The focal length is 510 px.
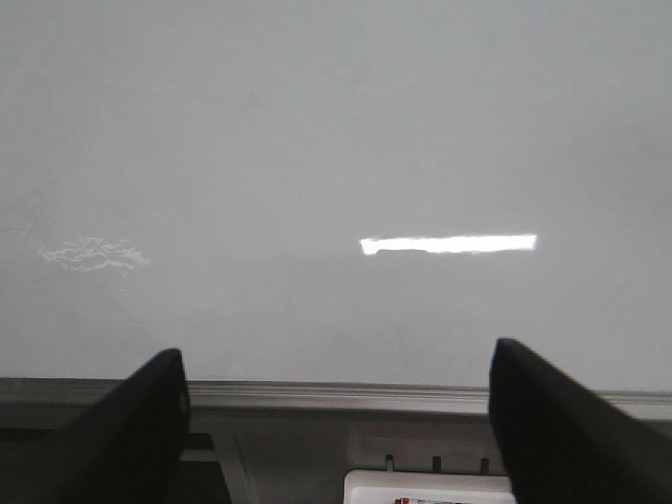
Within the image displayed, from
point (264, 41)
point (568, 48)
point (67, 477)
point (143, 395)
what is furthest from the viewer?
point (264, 41)

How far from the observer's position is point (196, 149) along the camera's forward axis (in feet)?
1.21

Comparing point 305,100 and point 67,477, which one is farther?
point 305,100

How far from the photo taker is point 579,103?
0.33 m

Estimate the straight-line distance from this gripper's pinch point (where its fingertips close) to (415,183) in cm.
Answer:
24.6

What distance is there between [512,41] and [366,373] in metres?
0.24

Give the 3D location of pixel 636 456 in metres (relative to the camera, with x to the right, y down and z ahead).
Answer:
(0.040, 0.029, 0.070)

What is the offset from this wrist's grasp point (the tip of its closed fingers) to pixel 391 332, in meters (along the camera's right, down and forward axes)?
(0.034, 0.030, 0.233)

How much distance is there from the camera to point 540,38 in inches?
13.21

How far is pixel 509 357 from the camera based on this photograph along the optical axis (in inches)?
4.07

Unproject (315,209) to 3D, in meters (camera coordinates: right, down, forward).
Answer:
(-0.017, -0.022, 0.357)

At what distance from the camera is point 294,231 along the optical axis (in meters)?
0.36

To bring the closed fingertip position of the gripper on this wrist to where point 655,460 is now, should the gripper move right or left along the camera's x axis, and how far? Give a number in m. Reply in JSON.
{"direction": "right", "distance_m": 0.041}

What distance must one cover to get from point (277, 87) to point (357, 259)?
0.13 metres

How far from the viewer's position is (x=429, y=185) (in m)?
0.35

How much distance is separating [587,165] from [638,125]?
0.04 meters

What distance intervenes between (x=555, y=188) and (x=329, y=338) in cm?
18.0

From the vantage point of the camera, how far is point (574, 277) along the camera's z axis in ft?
1.10

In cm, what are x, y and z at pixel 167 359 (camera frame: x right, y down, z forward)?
(-3.5, 2.4, 10.3)

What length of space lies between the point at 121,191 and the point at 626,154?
0.34 metres

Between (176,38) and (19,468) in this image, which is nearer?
(19,468)

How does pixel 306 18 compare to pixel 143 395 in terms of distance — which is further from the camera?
pixel 306 18

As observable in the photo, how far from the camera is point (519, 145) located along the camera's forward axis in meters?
0.34

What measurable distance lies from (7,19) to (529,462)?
45.6cm

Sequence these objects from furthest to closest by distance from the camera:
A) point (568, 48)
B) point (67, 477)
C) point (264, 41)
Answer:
point (264, 41) → point (568, 48) → point (67, 477)

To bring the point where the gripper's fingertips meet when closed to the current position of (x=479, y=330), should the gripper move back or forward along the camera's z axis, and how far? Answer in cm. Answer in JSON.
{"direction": "forward", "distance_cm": 22.6}

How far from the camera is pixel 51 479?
0.218 feet
